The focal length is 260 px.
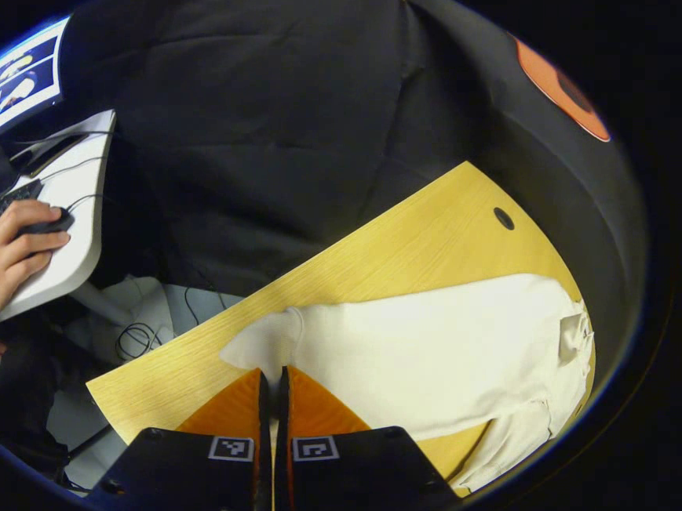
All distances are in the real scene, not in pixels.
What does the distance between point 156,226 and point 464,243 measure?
0.986m

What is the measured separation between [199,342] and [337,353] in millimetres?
111

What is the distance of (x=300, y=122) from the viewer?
569mm

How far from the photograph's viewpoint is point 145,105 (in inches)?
15.46

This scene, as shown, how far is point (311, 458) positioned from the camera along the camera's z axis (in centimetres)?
5.1

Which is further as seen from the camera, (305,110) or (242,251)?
(242,251)

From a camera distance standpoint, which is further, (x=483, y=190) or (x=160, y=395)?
(x=483, y=190)

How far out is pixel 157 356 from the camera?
14.1 centimetres

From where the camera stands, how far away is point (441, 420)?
169 millimetres

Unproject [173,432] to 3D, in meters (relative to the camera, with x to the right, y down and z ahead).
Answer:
(-0.050, 0.067, 0.048)

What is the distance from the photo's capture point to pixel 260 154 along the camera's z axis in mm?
630

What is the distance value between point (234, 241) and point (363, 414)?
894mm

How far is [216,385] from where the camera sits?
144mm

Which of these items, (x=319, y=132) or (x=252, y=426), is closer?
(x=252, y=426)

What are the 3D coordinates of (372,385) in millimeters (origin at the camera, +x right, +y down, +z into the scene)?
(32, 118, 180)

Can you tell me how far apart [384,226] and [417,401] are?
0.693 feet

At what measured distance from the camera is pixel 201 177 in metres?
0.648

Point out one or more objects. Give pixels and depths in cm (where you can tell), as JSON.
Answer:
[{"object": "table", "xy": [407, 238], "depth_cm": 28.9}, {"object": "white desk", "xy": [81, 215], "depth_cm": 19.1}, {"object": "sleeve", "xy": [508, 447]}, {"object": "cuff", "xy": [257, 344]}]
